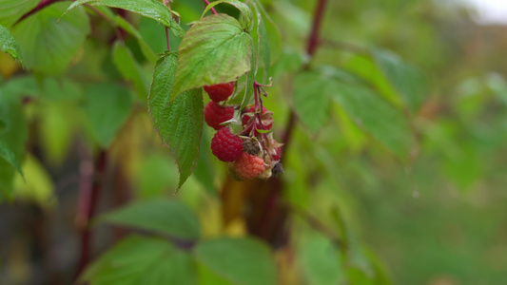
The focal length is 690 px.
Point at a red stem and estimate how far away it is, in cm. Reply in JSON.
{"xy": [88, 203], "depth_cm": 63.9}
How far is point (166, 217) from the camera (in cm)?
62.1
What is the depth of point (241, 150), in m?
0.34
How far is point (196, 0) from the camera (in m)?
0.49
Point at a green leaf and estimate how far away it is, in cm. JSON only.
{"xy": [176, 116], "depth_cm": 32.2}
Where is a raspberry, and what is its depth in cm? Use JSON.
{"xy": [226, 145], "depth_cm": 33.6}
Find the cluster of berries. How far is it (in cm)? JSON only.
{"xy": [247, 140], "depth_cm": 34.3}
